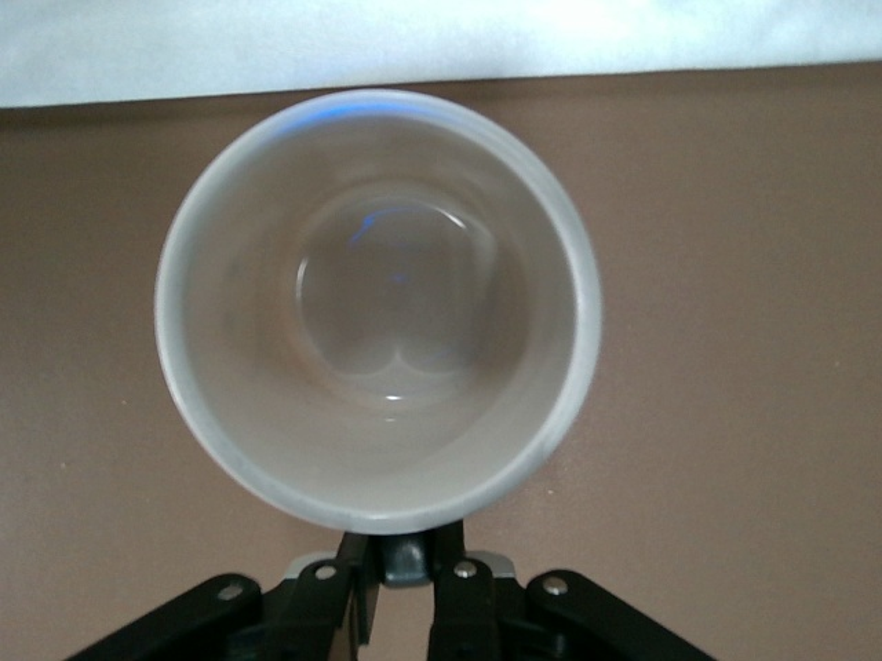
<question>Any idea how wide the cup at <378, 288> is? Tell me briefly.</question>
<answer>99 millimeters</answer>
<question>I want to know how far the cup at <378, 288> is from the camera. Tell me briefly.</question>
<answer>Maybe 185 millimeters.</answer>
